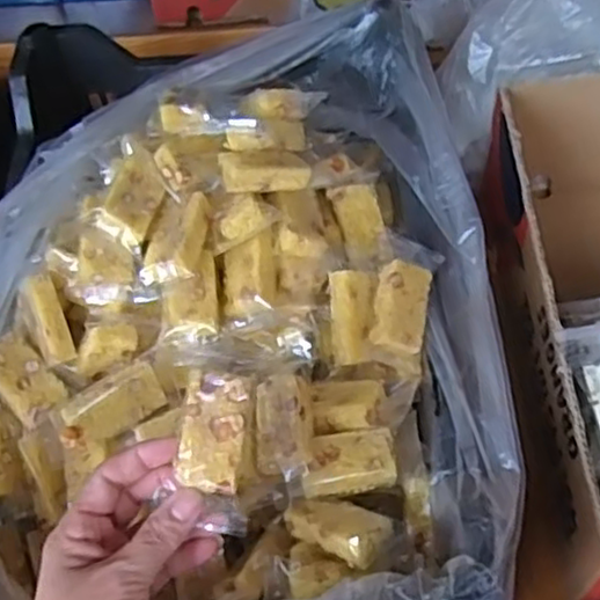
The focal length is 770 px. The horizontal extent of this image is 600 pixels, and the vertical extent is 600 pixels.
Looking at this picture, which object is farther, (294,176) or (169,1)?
(169,1)

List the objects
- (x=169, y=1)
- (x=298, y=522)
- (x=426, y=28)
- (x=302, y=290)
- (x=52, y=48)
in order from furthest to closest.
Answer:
(x=169, y=1), (x=426, y=28), (x=52, y=48), (x=302, y=290), (x=298, y=522)

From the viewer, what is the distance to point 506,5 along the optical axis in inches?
25.56

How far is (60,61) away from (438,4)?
401 mm

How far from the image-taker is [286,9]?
1.041 m

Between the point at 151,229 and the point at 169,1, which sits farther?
the point at 169,1

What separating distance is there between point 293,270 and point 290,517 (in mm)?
171

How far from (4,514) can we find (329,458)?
0.780ft

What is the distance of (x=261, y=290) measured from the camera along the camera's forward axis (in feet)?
1.752

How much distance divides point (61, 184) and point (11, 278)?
3.29 inches

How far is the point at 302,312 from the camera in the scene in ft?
1.841

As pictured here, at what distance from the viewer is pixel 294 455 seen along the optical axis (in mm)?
490

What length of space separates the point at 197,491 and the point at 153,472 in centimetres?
3.8

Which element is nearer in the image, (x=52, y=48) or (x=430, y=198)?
(x=430, y=198)

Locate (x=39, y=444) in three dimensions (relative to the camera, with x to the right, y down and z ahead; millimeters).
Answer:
(-176, 97, 519)

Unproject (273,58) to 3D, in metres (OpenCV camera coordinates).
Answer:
(-0.022, -0.207, 0.662)

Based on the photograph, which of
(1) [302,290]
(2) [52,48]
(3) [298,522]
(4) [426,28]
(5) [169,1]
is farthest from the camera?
(5) [169,1]

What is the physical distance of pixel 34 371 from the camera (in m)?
0.531

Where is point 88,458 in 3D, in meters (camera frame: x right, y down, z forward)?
(-0.144, 0.108, 0.524)

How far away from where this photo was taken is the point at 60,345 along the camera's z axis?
53.0 cm

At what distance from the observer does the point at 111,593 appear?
38.4 cm

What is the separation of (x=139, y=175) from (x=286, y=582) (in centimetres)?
28.8

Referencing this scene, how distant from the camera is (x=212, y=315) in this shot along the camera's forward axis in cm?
53.1
